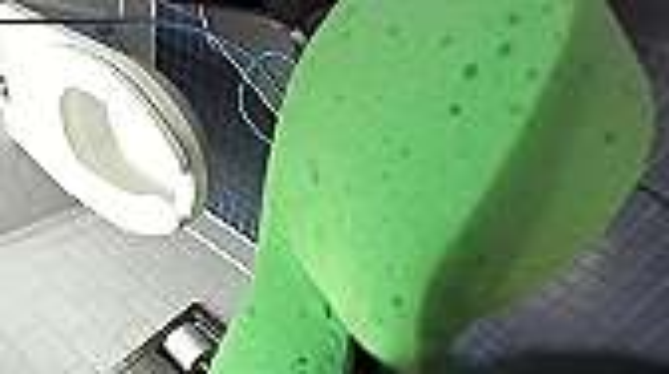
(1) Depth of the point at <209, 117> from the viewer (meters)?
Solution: about 1.063 m
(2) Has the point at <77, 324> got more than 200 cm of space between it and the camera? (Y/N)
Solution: N
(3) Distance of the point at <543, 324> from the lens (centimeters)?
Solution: about 77.3 cm
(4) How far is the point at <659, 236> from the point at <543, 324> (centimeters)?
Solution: about 29.0 cm
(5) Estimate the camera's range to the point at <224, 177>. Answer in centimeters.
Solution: about 113.6 cm
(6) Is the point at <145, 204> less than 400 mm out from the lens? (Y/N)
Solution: N
